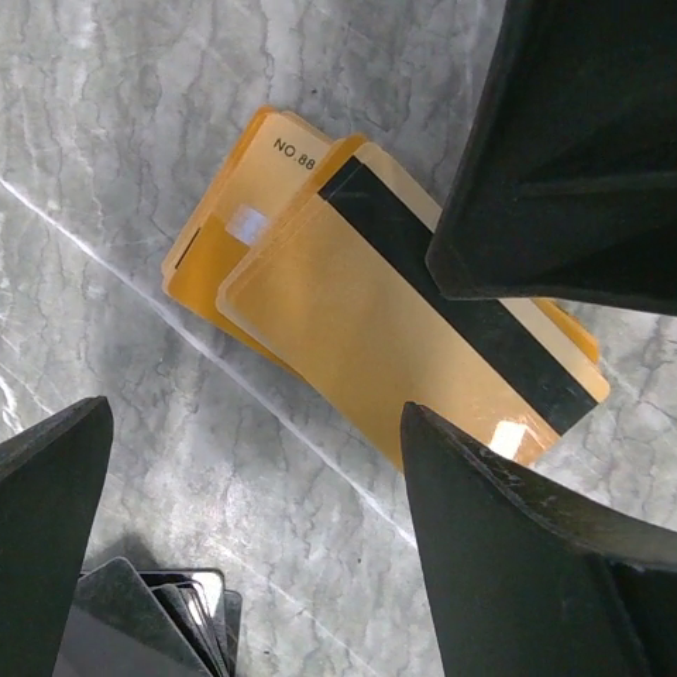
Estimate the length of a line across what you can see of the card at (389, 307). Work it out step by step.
Real size ≈ 9.1 cm
Edges: (281, 213), (548, 446)
Size in pixels = √((548 - 281)² + (446 - 213)²) = 354 px
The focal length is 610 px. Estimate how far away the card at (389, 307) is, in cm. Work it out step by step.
Depth = focal length · real size / size in pixels = 610 · 9.1 / 354 = 15.7 cm
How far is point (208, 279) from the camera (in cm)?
15.9
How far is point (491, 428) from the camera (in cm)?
15.8
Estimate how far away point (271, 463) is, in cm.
17.9
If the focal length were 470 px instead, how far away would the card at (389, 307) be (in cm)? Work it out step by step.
Depth = focal length · real size / size in pixels = 470 · 9.1 / 354 = 12.1 cm
